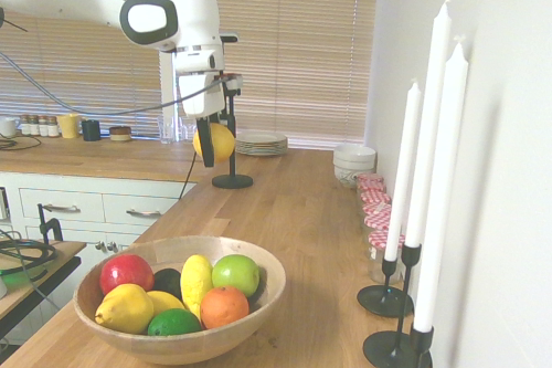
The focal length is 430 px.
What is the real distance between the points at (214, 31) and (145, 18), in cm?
12.2
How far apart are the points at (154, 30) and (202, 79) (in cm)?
12.9
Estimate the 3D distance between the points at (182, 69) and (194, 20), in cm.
9.6
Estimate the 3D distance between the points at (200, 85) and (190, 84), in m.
0.017
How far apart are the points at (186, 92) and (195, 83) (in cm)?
2.3
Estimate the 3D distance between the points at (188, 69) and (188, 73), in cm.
0.9
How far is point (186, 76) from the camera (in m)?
0.750
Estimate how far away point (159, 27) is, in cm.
76.1
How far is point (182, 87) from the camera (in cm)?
74.8
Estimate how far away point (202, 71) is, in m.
0.757
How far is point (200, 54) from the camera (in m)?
0.773
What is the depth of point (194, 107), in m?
0.753
